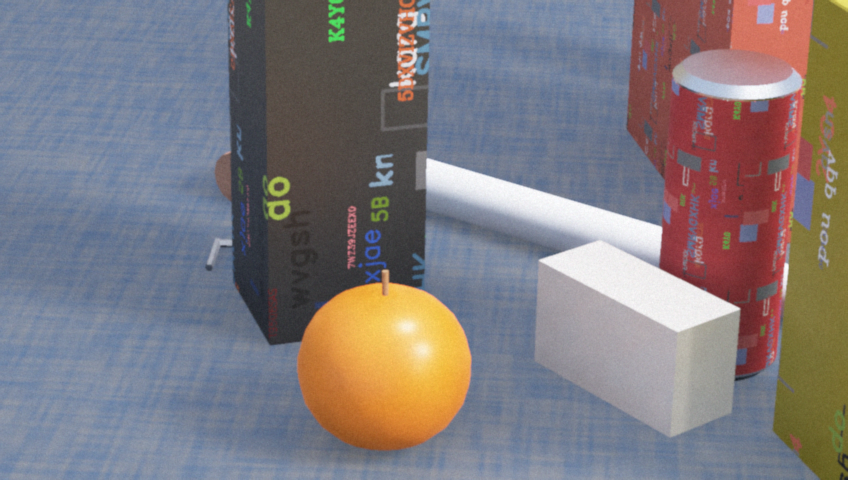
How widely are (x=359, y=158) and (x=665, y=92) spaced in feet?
0.811

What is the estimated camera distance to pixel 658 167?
1.141 metres

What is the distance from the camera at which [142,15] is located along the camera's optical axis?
1.365 m

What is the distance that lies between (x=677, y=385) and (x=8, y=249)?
34.6cm

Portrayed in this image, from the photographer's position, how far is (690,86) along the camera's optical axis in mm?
882

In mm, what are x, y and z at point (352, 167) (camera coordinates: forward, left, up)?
(930, 31, 31)

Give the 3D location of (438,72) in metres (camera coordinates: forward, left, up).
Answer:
(1.279, -0.009, 0.098)

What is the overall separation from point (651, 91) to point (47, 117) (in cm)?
33.2

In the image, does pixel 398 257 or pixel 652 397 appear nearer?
pixel 652 397

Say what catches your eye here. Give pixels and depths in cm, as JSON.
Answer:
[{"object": "can", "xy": [732, 188], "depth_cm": 88.8}]

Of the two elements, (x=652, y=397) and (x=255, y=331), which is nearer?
(x=652, y=397)

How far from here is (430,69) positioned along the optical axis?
4.210 feet

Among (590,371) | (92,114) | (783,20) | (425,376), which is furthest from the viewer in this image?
(92,114)

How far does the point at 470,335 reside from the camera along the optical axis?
96.5cm

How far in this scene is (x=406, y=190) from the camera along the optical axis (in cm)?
94.3

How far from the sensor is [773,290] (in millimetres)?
917

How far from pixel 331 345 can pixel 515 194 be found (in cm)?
23.2

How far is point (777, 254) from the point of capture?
0.911 m
